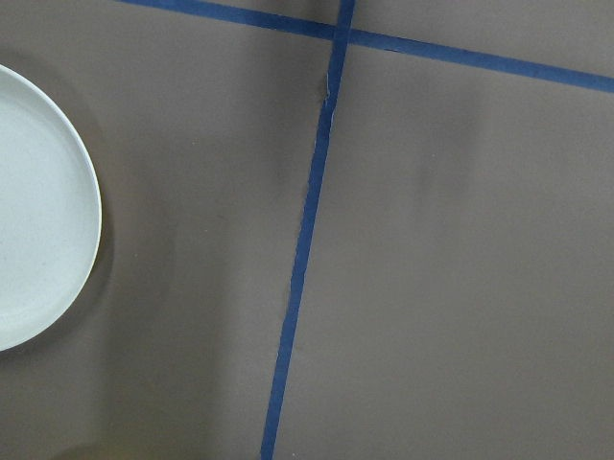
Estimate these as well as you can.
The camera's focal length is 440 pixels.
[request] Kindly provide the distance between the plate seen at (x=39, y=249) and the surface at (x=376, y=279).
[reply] approximately 24.4 centimetres
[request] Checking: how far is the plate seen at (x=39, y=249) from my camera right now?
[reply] approximately 31.8 centimetres
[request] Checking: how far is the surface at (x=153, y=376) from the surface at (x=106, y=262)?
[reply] approximately 9.3 centimetres
